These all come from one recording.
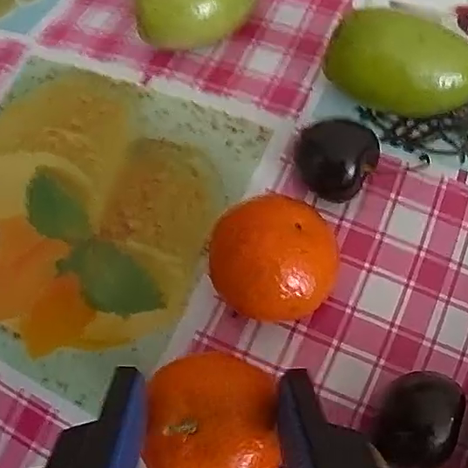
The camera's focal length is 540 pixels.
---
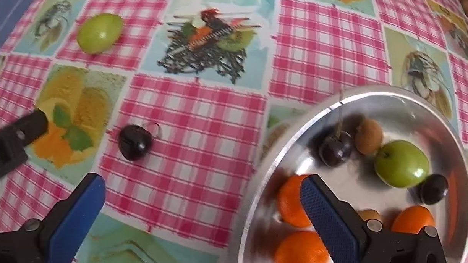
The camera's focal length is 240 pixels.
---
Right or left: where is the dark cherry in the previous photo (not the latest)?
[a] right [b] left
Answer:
a
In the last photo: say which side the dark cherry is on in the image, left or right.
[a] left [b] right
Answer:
a
